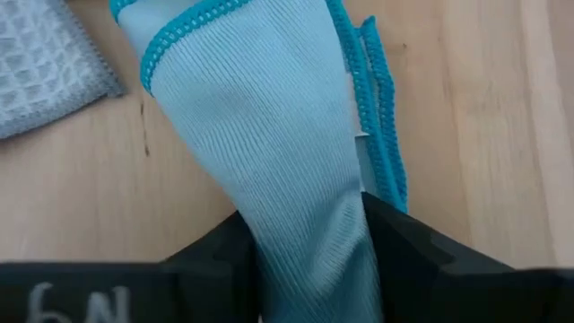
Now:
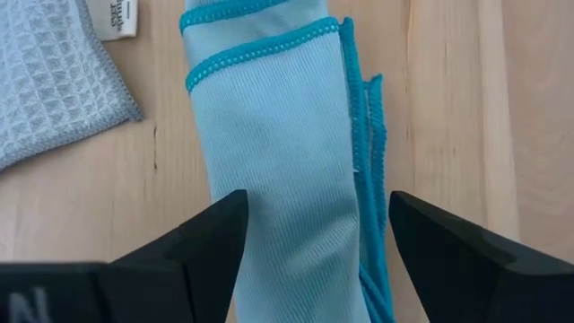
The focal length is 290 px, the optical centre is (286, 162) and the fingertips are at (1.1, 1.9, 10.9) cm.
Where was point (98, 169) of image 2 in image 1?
[72, 160]
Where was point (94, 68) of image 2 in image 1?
[54, 31]
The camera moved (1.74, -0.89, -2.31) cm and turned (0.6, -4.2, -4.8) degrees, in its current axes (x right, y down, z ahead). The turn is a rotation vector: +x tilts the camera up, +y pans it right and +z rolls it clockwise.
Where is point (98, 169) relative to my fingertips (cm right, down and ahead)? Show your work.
Same point in image 1: (72, 160)
Lens distortion: small
Corrected for the turn = (72, 160) rotated by (-0.6, 4.2, 4.8) degrees = (104, 147)
Parallax in y = 147 - 169 = -22 px
Pixels from centre = 147 - 162 = -15 px
Depth = (focal length × move down - pixels from centre × move ahead) / parallax = (290 × (-0.89) - (-15) × (-2.31)) / (-22) = (-258.1 - 34.65) / (-22) = -292.75 / (-22) = 13.3 cm
Right of the camera = (x - centre x) × depth / focal length = (98 - 286) × 13.3 / 290 = -8.6 cm
Down from the camera = (y - centre y) × depth / focal length = (169 - 162) × 13.3 / 290 = 0.3 cm
Offset = (right, down, depth) - fingertips = (-8.6, 0.3, 13.3) - (1.1, 1.9, 10.9) = (-9.7, -1.6, 2.4) cm
If I closed now, would that point be between the fingertips? no
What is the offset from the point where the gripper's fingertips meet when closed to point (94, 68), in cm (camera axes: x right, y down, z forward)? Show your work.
Same point in image 1: (54, 31)
Lens distortion: small
Corrected for the turn = (54, 31) rotated by (-0.6, 4.2, 4.8) degrees = (99, 24)
Parallax in y = 24 - 68 = -44 px
Pixels from centre = 24 - 162 = -138 px
Depth = (focal length × move down - pixels from centre × move ahead) / parallax = (290 × (-0.89) - (-138) × (-2.31)) / (-44) = (-258.1 - 318.78) / (-44) = -576.88 / (-44) = 13.1 cm
Right of the camera = (x - centre x) × depth / focal length = (94 - 286) × 13.1 / 290 = -8.7 cm
Down from the camera = (y - centre y) × depth / focal length = (68 - 162) × 13.1 / 290 = -4.2 cm
Offset = (right, down, depth) - fingertips = (-8.7, -4.2, 13.1) - (1.1, 1.9, 10.9) = (-9.8, -6.1, 2.2) cm
If I closed now, would that point be between the fingertips? no
